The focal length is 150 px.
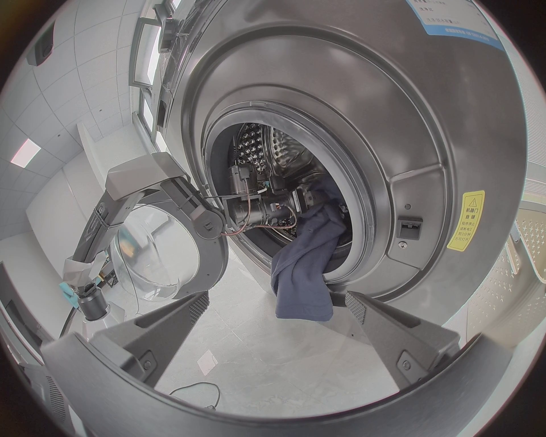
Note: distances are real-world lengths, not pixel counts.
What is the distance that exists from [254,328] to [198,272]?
1.141ft

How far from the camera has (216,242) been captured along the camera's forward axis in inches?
14.86

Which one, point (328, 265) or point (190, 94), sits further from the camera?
point (328, 265)

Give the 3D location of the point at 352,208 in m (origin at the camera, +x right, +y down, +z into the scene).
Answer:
(0.074, -0.009, 0.127)

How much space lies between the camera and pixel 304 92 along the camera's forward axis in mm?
92

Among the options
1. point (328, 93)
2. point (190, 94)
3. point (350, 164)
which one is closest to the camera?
point (328, 93)

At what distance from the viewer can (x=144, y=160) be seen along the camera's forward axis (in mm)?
188

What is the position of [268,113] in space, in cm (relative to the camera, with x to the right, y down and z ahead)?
(-0.4, -9.7, 11.9)

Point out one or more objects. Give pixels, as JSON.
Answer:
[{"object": "hanging garment", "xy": [304, 268]}]

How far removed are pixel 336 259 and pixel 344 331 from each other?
11.96 inches

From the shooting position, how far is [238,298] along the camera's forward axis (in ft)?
2.292

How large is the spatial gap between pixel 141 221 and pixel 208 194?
0.685ft

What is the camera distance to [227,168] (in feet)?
0.997

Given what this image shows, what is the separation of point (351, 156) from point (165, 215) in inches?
15.99

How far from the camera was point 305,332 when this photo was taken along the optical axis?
0.439 meters

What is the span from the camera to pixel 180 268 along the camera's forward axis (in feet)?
1.277

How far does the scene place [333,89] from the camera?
7.7 cm

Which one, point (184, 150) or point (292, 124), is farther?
point (184, 150)
